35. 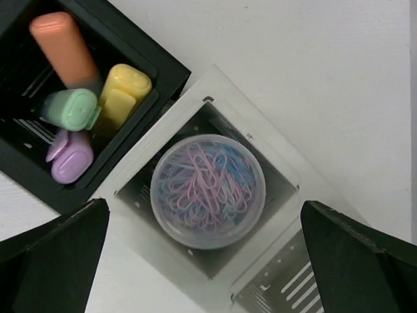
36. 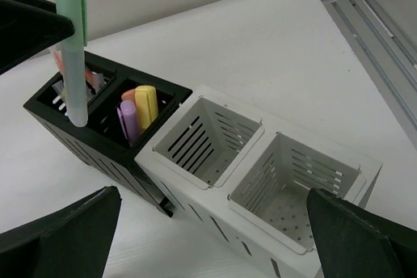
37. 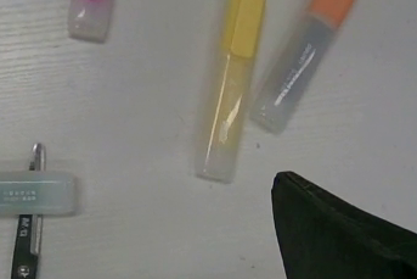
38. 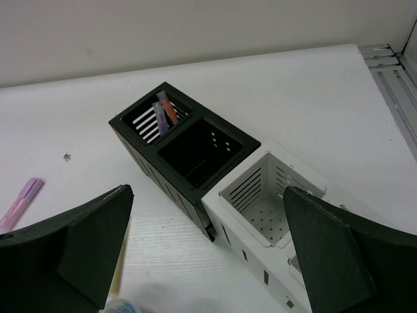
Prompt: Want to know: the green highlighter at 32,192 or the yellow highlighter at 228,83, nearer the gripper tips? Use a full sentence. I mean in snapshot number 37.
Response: Between the yellow highlighter at 228,83 and the green highlighter at 32,192, the end-of-arm tool is nearest to the green highlighter.

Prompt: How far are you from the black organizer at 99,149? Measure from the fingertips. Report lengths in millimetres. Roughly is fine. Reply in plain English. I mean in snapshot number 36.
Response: Distance from the fingertips to the black organizer at 99,149: 203 millimetres.

